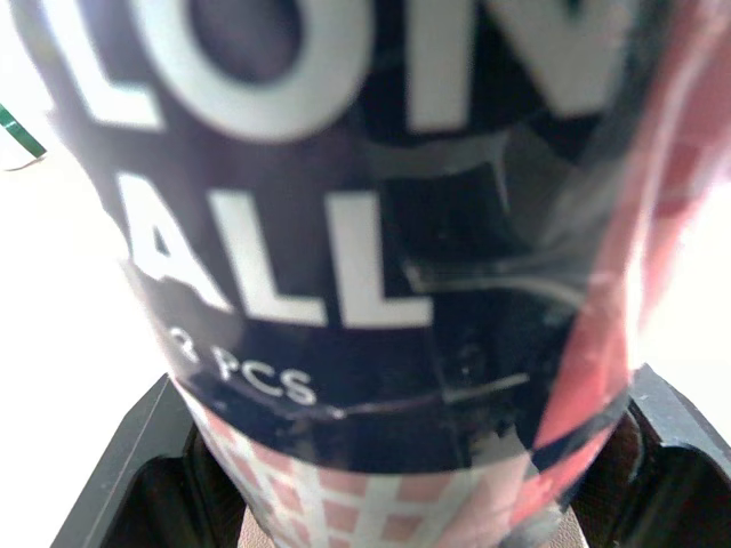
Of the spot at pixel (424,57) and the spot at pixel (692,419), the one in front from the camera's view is the spot at pixel (424,57).
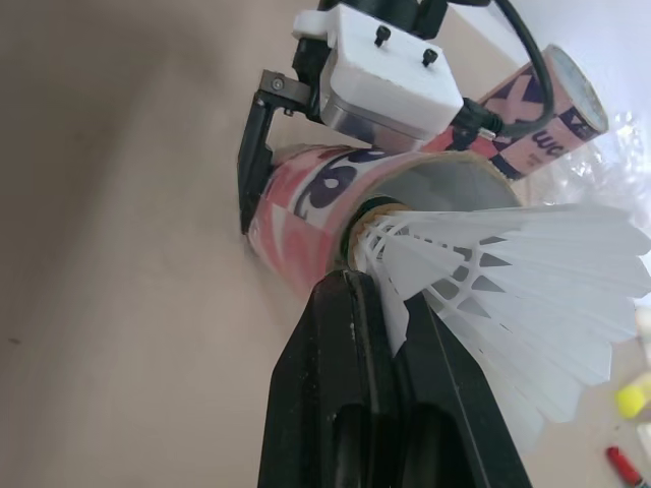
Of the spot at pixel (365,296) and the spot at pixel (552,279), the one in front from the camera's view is the spot at pixel (365,296).
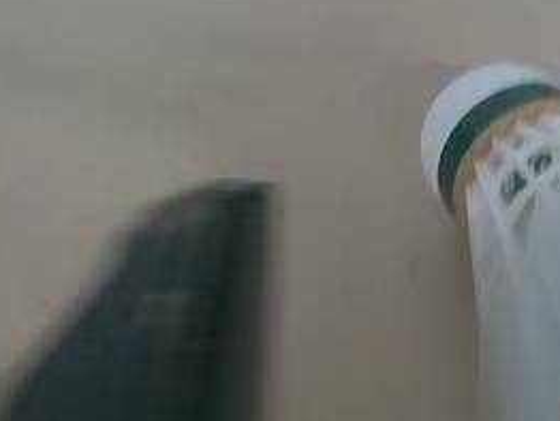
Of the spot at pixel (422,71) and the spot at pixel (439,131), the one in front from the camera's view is the spot at pixel (439,131).
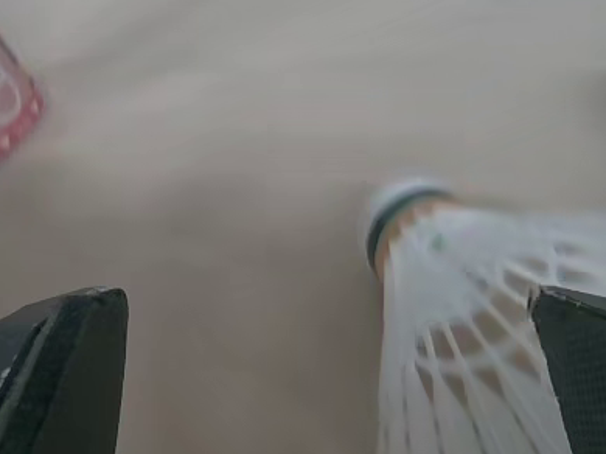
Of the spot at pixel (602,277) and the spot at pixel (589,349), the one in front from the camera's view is the spot at pixel (589,349).
